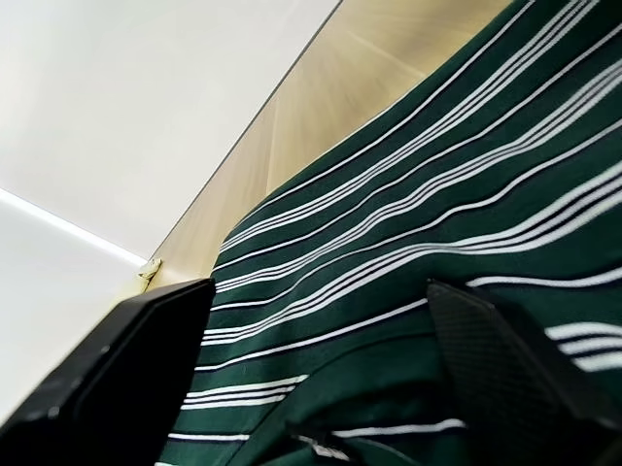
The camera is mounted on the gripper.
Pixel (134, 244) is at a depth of 789 mm.
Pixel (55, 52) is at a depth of 492 mm.
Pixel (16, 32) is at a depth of 465 mm.
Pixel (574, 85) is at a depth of 113 mm.
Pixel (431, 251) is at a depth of 118 mm.
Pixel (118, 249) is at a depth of 785 mm.
